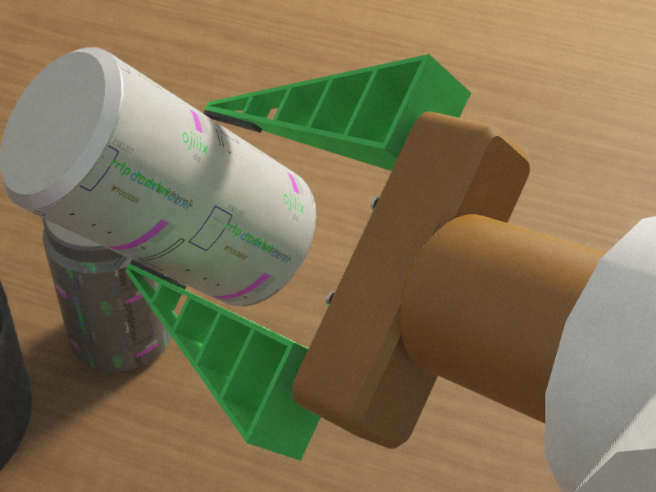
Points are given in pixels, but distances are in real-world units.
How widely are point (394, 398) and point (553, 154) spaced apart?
0.651 metres

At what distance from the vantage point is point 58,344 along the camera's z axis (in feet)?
2.542

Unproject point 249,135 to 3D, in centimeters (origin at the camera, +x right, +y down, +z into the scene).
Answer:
(-7.1, -9.9, 94.2)

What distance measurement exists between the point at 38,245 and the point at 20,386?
6.84 inches

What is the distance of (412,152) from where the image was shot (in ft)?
1.091

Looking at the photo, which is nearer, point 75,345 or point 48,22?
point 75,345

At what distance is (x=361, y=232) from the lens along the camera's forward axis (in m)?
0.860

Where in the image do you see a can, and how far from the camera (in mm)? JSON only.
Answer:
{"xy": [155, 179], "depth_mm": 383}

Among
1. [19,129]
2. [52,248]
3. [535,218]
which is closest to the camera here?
[19,129]

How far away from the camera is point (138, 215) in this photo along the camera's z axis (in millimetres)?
388

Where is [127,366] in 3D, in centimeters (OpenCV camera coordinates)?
(-14.4, 8.6, 74.9)

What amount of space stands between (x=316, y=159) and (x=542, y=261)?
2.124 ft

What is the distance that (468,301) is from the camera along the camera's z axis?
28.8 cm

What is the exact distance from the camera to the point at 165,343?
0.763 m

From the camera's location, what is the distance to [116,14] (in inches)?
42.12

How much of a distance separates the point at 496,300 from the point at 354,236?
1.887ft

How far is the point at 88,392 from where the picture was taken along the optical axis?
0.746 meters

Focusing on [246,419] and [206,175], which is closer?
[246,419]
